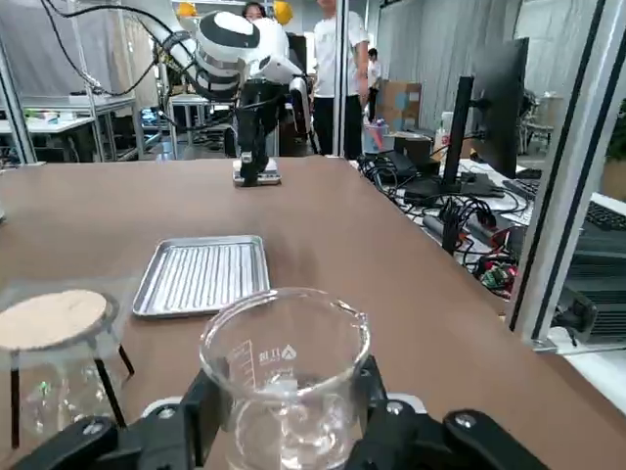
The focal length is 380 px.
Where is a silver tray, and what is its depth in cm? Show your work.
Location: (194, 276)
Endpoints: (143, 278), (267, 273)
Apparent size = √((267 − 143)² + (278 − 273)²) = 124 px
Real size ≈ 19.8 cm
Depth = focal length × real size ÷ apparent size = 380 × 19.8 ÷ 124 = 60.7 cm
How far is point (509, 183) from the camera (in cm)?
120.1
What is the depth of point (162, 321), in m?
0.521
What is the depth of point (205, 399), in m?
0.118
